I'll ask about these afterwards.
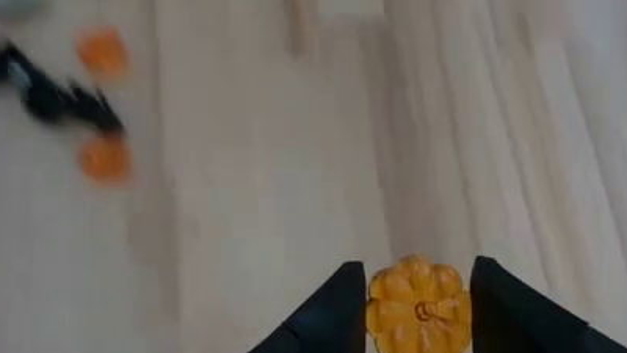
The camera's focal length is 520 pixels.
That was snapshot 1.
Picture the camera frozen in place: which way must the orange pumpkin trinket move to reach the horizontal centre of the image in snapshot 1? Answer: right
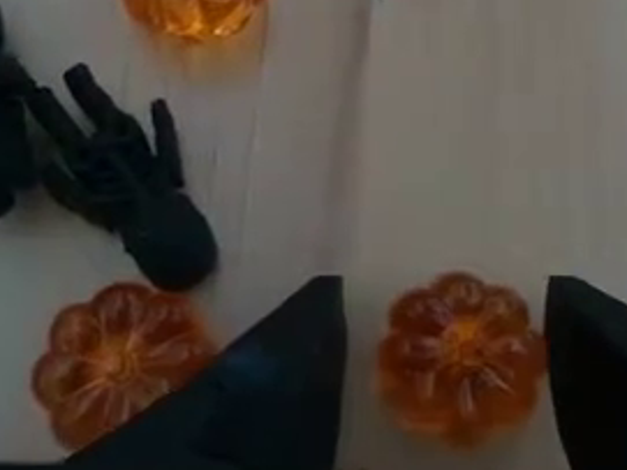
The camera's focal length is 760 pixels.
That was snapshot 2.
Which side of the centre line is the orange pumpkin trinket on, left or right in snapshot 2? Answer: right
